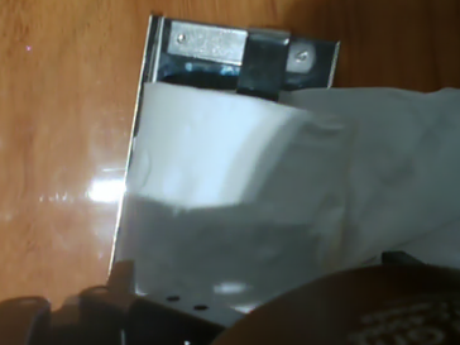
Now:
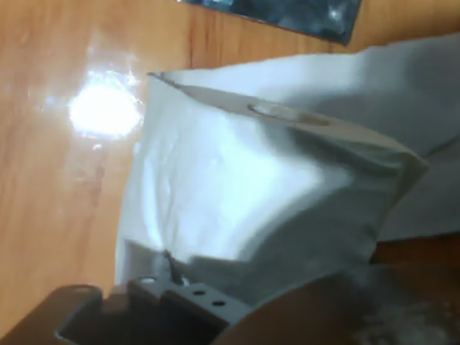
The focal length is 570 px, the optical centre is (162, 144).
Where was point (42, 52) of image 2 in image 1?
out of view
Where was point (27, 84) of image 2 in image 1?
out of view
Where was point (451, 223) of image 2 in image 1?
out of view
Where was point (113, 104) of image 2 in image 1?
out of view
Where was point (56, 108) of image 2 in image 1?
out of view
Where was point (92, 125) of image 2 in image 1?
out of view
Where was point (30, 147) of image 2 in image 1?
out of view
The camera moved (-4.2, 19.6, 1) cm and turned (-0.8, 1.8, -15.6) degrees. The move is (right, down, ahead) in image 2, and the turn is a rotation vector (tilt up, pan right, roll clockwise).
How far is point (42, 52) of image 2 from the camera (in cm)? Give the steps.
Same point in image 1: out of view, so can't triangulate
Depth ≈ 31.8 cm
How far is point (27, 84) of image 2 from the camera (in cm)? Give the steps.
Same point in image 1: out of view, so can't triangulate
Depth ≈ 31.9 cm
